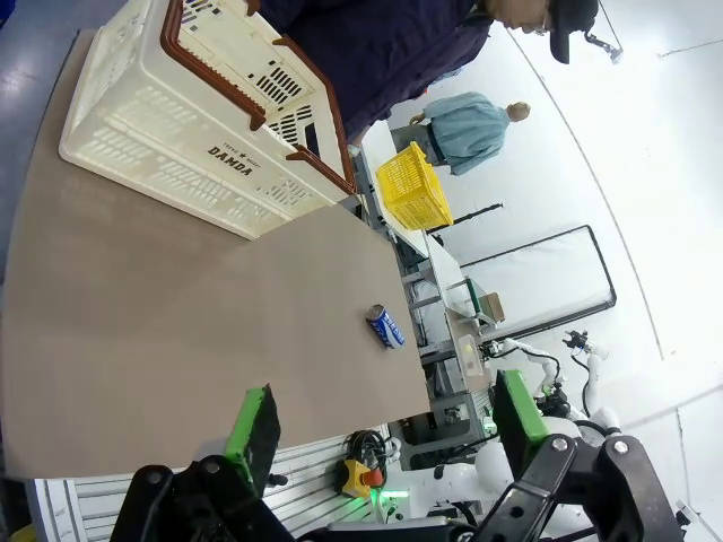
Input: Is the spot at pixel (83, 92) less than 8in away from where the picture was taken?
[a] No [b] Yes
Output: a
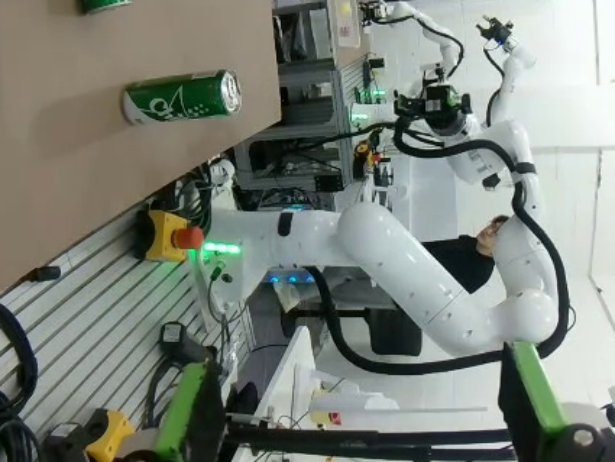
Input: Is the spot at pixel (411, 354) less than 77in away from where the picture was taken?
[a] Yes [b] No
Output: b
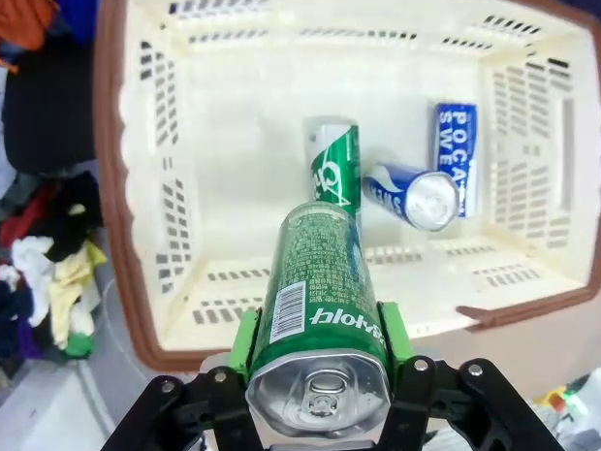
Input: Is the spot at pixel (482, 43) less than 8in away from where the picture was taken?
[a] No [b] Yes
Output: a
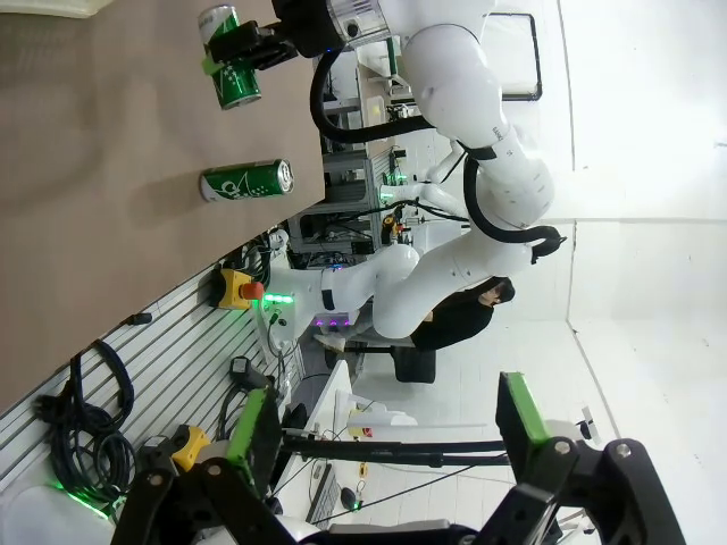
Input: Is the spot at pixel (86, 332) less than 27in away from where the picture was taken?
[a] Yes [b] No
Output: a
